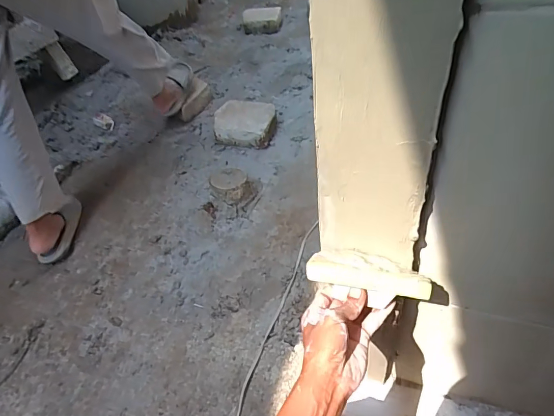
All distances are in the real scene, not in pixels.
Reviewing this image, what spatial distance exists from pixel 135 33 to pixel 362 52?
1098 millimetres

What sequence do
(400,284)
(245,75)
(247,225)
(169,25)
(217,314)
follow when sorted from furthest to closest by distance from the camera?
(169,25) > (245,75) > (247,225) > (217,314) > (400,284)

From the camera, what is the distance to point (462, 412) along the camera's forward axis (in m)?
0.73

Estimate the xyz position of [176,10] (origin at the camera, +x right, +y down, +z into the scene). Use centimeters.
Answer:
(-54.3, -106.2, 212.0)

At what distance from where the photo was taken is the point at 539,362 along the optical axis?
1.941 feet

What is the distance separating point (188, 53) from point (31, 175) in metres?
1.25

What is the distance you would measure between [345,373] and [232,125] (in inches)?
45.47

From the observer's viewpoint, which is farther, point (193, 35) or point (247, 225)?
point (193, 35)

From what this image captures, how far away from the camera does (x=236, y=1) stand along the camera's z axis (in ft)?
7.96

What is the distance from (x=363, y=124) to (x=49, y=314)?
1.04 meters

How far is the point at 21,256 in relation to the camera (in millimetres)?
1197

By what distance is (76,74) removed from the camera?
69.24 inches

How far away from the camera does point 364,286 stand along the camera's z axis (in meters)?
0.45

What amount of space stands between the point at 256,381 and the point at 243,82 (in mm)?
1322

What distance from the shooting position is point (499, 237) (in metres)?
0.46

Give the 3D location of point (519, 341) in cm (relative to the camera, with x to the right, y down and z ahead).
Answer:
(35.6, 19.6, 57.6)

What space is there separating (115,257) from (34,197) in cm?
27.2

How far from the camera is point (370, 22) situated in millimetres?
305

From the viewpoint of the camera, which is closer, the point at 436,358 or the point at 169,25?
the point at 436,358

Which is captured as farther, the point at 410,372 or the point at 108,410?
the point at 108,410

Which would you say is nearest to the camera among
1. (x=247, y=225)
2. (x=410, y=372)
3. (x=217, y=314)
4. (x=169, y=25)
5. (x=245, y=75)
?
(x=410, y=372)

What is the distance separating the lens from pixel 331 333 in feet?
1.39

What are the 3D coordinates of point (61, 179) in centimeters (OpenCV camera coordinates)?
(-76.4, -10.2, 139.4)
